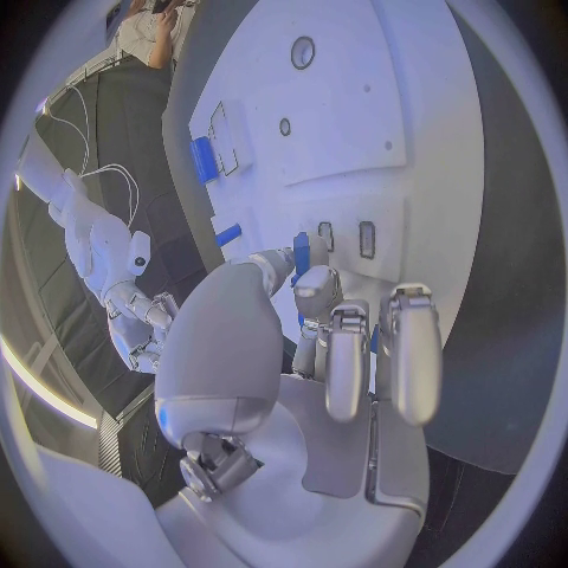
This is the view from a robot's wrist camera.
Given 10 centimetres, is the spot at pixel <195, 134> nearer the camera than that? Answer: No.
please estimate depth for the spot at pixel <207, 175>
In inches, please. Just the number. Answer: 8.1
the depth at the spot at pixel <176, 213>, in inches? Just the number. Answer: 33.2
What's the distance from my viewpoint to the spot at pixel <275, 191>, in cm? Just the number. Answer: 15.7
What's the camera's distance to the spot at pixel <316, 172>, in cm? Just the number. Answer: 11.1
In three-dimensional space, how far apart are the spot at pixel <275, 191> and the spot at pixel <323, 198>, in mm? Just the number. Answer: 60
